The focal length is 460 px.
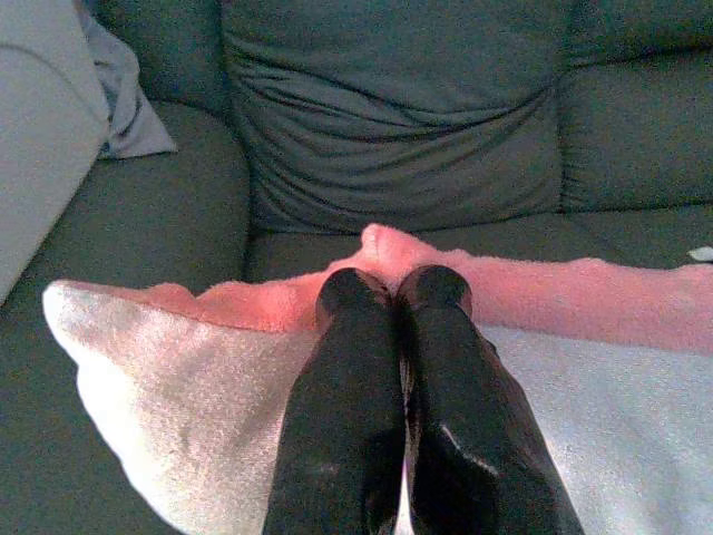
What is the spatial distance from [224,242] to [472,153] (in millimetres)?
383

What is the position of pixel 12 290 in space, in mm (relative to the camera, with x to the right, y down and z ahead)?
(-247, 16, 319)

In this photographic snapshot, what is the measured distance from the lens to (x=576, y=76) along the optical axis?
72.5cm

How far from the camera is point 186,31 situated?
60.1 centimetres

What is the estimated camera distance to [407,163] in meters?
0.634

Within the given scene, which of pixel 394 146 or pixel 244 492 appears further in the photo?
pixel 394 146

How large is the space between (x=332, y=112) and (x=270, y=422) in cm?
55.6

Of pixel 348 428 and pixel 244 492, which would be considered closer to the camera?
pixel 348 428

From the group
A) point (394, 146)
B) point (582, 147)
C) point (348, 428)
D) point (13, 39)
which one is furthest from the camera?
point (582, 147)

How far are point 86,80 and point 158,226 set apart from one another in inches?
6.49

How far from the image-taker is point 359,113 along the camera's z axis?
0.599 m

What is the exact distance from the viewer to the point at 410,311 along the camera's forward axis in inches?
3.21

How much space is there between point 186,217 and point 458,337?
43.4cm

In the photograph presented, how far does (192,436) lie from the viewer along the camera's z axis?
9.2 centimetres

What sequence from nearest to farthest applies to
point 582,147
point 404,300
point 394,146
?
1. point 404,300
2. point 394,146
3. point 582,147

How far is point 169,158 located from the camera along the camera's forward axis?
0.514 meters

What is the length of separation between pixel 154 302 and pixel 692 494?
129mm

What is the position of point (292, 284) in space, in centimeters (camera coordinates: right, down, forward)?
(-1.7, 0.4, 11.1)

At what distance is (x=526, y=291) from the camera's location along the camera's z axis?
11.1 cm

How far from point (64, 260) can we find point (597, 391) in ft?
1.248

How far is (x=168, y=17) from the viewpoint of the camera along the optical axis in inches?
23.34

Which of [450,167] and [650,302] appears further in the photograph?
[450,167]

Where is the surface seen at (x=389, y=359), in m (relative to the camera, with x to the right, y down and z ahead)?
(0.004, 0.014, 0.067)
